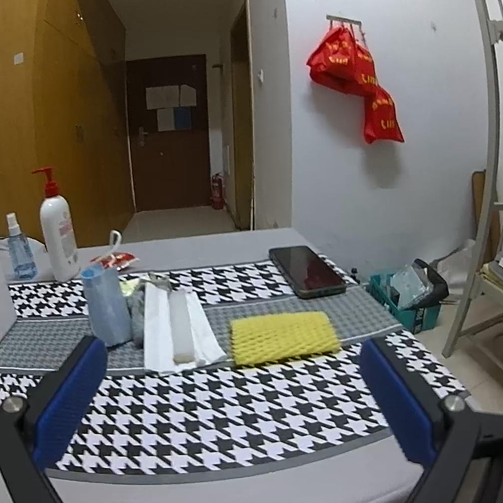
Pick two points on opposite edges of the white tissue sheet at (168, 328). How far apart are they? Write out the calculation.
Actual size ≈ 7.5 cm
Edge pixels: (144, 328), (211, 328)
Apparent size = 211 - 144 = 67 px
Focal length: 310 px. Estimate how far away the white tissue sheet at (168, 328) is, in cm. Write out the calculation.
Depth = focal length * actual size / apparent size = 310 * 7.5 / 67 = 34.7 cm
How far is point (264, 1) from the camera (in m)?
1.347
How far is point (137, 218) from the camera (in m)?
3.644
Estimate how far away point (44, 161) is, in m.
1.362
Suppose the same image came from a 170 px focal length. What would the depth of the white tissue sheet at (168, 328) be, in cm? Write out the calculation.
Depth = focal length * actual size / apparent size = 170 * 7.5 / 67 = 19.0 cm
